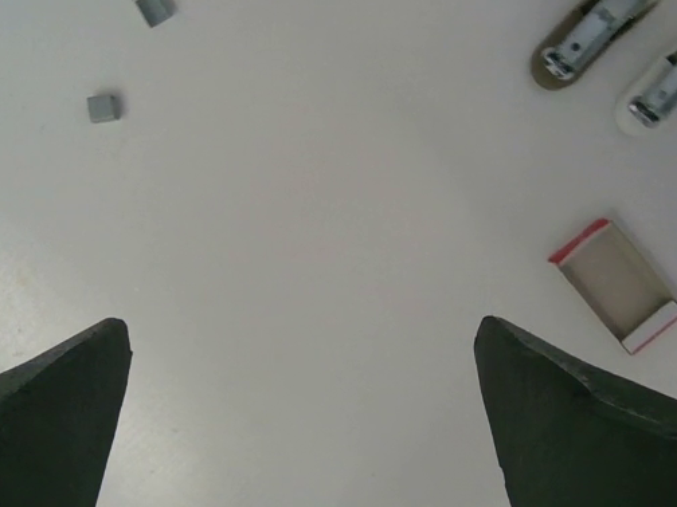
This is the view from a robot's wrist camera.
[request] From this photo, how wide is the small box at (x=602, y=263)? I need it in centimetres. Number only.
[reply] 3.9
[request] What does the small box at (x=602, y=263) measure lengthwise? I need it in centimetres. Number only.
[reply] 6.9
[request] please estimate depth for the small box at (x=602, y=263)
I need it in centimetres. Number only.
[reply] 31.2
